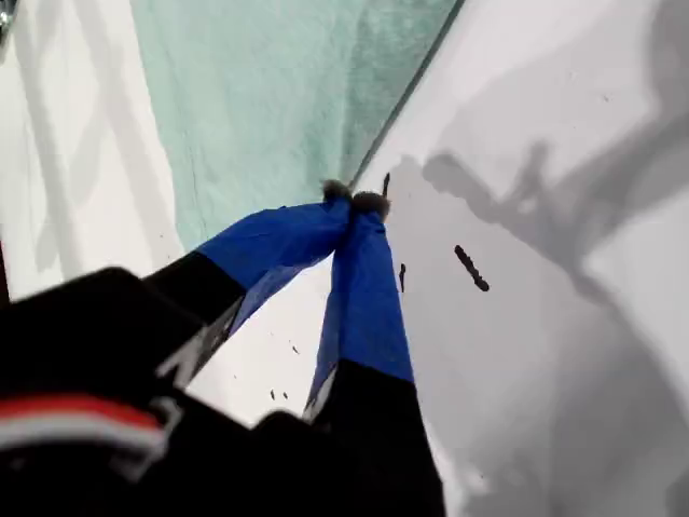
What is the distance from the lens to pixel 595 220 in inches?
6.68

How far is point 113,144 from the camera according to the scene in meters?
0.404

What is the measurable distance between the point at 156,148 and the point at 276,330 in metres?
0.159

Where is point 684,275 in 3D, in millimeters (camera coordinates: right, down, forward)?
(98, 5, 154)

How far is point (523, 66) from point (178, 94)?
21.4 cm

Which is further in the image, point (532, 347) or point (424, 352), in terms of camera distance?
point (424, 352)

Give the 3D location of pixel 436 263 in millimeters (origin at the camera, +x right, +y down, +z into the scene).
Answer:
(37, 2, 213)

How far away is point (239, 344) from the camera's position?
0.316 m

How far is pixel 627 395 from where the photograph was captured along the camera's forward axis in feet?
0.551

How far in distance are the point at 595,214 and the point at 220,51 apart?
0.209 metres

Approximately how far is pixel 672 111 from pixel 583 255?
0.158 feet

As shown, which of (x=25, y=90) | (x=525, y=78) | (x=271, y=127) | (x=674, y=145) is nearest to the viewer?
(x=674, y=145)

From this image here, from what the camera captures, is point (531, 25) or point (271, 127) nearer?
point (531, 25)

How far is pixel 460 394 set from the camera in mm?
211

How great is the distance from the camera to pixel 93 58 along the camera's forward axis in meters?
0.415

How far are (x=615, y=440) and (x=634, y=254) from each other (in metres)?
0.061

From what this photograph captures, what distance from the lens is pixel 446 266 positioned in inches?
8.25

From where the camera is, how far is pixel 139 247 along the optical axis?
390 millimetres

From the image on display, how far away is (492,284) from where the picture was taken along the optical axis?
196mm

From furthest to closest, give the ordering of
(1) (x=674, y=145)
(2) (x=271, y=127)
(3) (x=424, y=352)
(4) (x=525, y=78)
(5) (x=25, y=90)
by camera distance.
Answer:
1. (5) (x=25, y=90)
2. (2) (x=271, y=127)
3. (3) (x=424, y=352)
4. (4) (x=525, y=78)
5. (1) (x=674, y=145)

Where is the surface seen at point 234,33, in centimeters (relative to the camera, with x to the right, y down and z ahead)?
(-5.7, -11.5, 27.3)

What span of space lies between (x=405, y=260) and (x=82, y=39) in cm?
35.6

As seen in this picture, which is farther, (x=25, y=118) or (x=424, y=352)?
(x=25, y=118)
